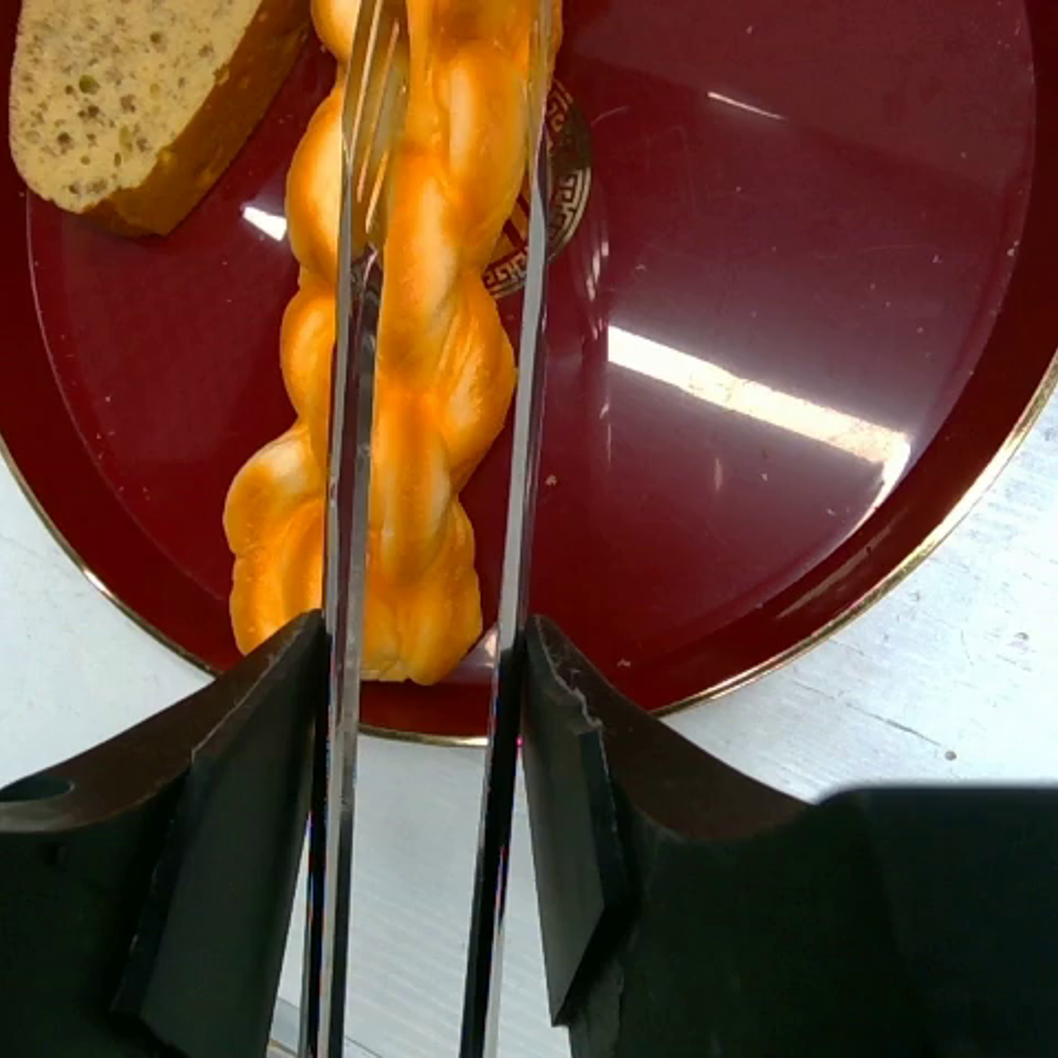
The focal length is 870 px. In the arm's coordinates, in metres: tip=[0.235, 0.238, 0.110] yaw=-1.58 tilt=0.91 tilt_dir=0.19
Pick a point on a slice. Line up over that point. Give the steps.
Slice: at (139, 91)
Where the gripper would land: (521, 599)
Offset right in the image ≈ -0.099 m
Offset up in the image ≈ 0.137 m
Image right, in the arm's axes = (cos(yaw), sin(yaw)) = (cos(-1.58), sin(-1.58)) = (-0.009, -1.000)
Image up, in the arm's axes = (-sin(yaw), cos(yaw)) = (1.000, -0.009)
Move = offset right · image right + offset up · image up = -0.099 · (-0.009, -1.000) + 0.137 · (1.000, -0.009) = (0.138, 0.098) m
Target = tip + move = (0.235, 0.238) + (0.138, 0.098) = (0.373, 0.336) m
Distance to move = √(0.138² + 0.098²) = 0.169 m
Lined up to begin with (within 0.02 m)? 0.169 ≥ 0.02, so no
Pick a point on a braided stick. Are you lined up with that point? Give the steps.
Braided stick: at (426, 331)
Where the gripper would land: (521, 599)
Offset right in the image ≈ -0.018 m
Offset up in the image ≈ 0.068 m
Image right, in the arm's axes = (cos(yaw), sin(yaw)) = (cos(-1.58), sin(-1.58)) = (-0.009, -1.000)
Image up, in the arm's axes = (-sin(yaw), cos(yaw)) = (1.000, -0.009)
Move = offset right · image right + offset up · image up = -0.018 · (-0.009, -1.000) + 0.068 · (1.000, -0.009) = (0.068, 0.017) m
Target = tip + move = (0.235, 0.238) + (0.068, 0.017) = (0.303, 0.255) m
Distance to move = √(0.068² + 0.017²) = 0.070 m
Lined up (within 0.02 m)? 0.070 ≥ 0.02, so no
